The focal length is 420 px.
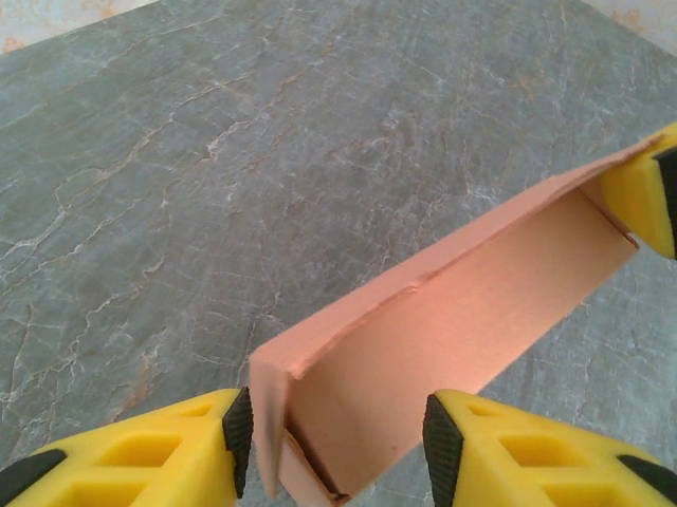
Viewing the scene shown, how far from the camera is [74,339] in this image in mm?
204

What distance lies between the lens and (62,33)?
1.004ft

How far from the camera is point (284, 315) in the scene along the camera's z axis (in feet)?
0.752

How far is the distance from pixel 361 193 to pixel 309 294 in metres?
0.083

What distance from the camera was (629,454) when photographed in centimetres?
6.3

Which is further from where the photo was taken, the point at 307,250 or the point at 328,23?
the point at 328,23

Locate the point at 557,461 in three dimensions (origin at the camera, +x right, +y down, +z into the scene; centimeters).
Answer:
(3.6, 3.3, 6.7)

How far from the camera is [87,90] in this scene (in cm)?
28.3

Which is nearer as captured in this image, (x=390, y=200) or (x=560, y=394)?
(x=560, y=394)

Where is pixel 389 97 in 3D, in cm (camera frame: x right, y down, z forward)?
(4.5, -12.7, 33.5)

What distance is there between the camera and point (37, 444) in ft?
0.592

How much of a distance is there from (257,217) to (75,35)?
208 millimetres

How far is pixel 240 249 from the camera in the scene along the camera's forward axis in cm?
24.4

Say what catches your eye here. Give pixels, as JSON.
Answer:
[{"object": "paper box", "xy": [444, 327]}]

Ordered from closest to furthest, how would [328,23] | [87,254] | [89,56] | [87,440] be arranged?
[87,440] < [87,254] < [89,56] < [328,23]

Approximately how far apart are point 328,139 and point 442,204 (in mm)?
93

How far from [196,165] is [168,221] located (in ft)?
0.149

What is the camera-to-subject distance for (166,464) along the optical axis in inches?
2.36
